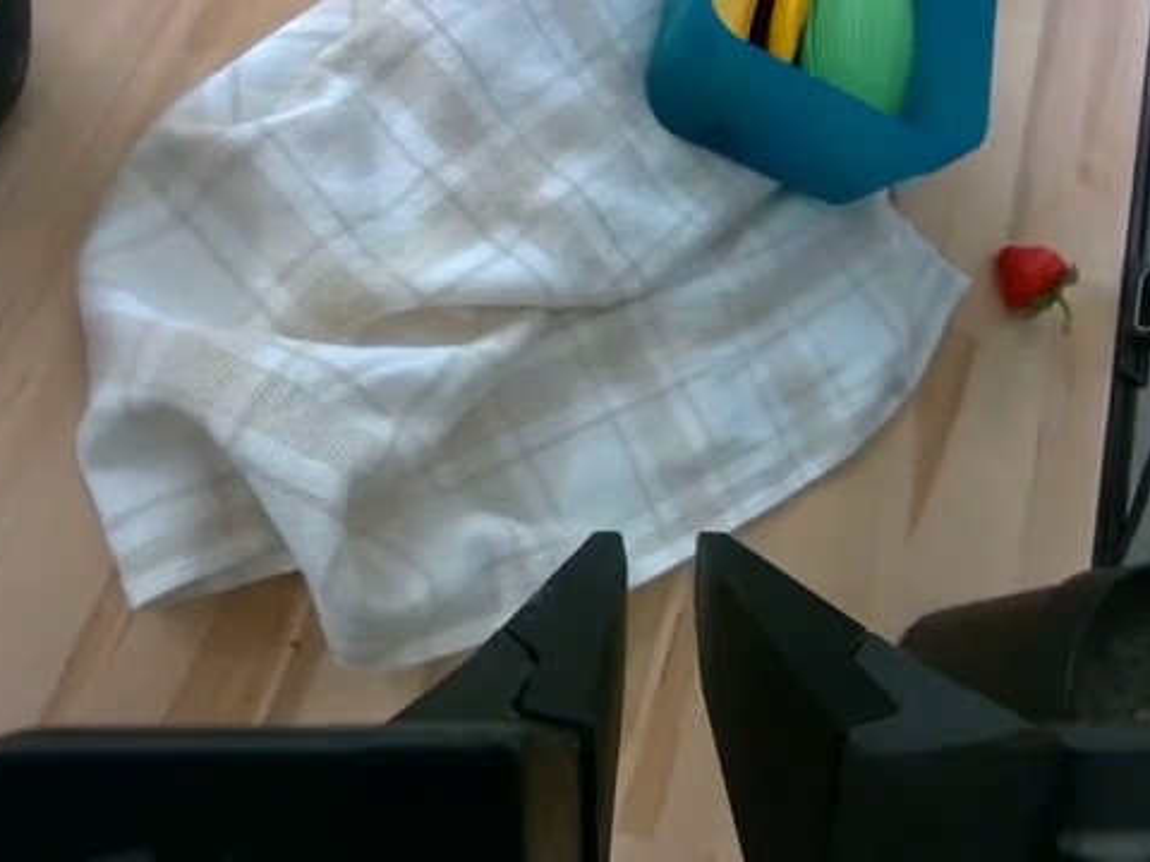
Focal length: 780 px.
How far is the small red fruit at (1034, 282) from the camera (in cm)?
39.0
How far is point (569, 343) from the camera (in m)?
0.297
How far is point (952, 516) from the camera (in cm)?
37.4
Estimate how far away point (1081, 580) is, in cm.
28.3
